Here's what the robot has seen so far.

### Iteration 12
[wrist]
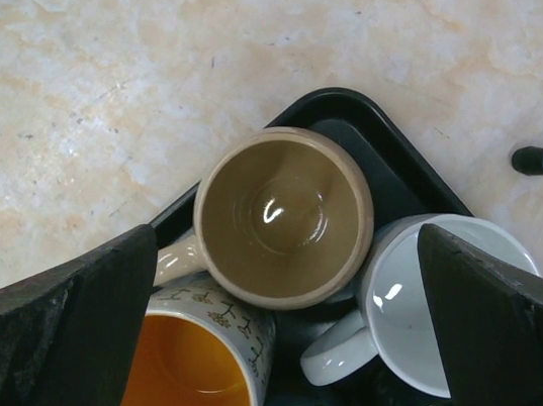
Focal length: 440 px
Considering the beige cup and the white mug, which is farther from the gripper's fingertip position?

The beige cup.


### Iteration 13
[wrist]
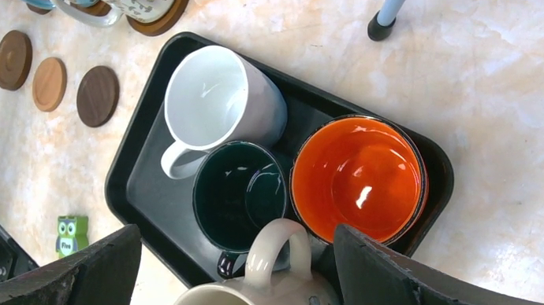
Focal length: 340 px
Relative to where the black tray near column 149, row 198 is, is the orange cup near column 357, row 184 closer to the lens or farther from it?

Closer.

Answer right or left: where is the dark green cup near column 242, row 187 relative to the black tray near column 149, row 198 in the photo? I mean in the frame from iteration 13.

Right.

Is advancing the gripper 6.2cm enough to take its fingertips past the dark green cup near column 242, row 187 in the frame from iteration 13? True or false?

False.

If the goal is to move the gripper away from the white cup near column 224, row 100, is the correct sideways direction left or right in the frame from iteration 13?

Right.

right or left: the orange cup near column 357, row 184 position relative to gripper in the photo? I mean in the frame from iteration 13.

Right.

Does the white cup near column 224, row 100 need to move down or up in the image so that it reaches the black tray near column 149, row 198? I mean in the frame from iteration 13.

Down.

